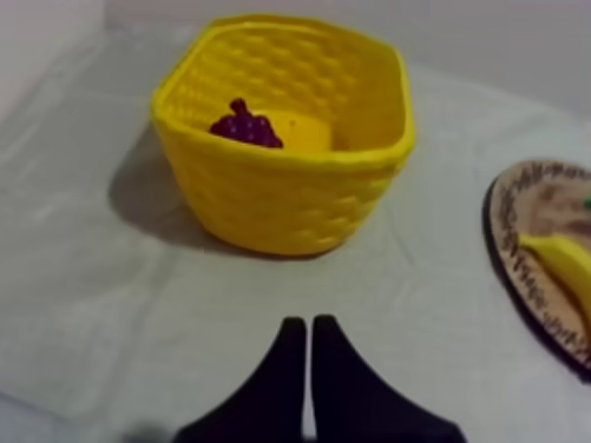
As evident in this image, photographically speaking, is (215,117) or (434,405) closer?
(434,405)

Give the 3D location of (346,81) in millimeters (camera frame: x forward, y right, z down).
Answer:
(478, 55, -152)

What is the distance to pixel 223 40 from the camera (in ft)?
1.444

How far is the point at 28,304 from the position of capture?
0.311 metres

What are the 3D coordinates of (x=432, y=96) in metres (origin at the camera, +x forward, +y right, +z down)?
(0.589, 0.187, -0.172)

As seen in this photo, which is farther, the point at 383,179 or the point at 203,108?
the point at 203,108

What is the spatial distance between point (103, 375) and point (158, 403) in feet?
0.149

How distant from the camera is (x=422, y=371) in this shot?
30.7 cm

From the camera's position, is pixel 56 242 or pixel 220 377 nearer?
pixel 220 377

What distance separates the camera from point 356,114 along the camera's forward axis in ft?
1.555

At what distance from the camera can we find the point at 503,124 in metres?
0.565

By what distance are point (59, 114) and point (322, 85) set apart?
316 mm

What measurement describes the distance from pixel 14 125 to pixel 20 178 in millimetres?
98

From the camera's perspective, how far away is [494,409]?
287 millimetres

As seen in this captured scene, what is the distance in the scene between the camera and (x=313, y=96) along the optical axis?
19.90 inches

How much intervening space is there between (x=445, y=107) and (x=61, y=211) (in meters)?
0.477

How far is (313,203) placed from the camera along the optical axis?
12.60 inches

